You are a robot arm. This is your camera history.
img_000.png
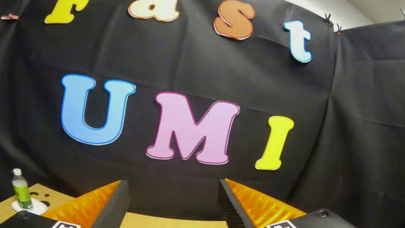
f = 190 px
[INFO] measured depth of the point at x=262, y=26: 0.702 metres
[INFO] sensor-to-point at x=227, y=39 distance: 0.682 metres
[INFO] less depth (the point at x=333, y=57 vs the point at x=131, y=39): The point at x=131, y=39
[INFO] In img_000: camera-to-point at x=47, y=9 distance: 0.503 metres
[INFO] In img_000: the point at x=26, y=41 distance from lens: 0.512 metres
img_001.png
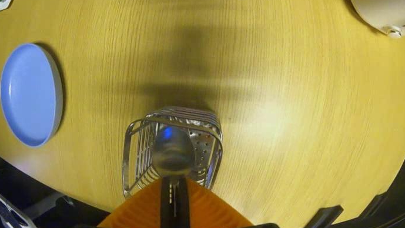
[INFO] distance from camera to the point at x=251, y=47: 0.214 metres
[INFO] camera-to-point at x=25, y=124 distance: 0.265 metres
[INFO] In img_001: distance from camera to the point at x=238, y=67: 0.220 metres
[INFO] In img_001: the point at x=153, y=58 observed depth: 0.227 metres
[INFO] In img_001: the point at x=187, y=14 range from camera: 0.212 metres
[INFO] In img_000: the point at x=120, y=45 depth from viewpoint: 0.602 metres
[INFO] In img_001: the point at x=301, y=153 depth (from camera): 0.232 metres
